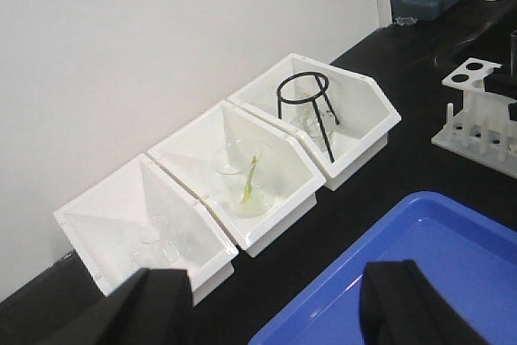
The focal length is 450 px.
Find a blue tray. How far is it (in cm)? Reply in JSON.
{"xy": [513, 288], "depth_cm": 51.1}
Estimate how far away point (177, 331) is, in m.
0.10
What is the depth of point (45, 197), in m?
0.69
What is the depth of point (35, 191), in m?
0.68
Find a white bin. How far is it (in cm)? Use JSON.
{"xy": [136, 204], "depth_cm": 71.5}
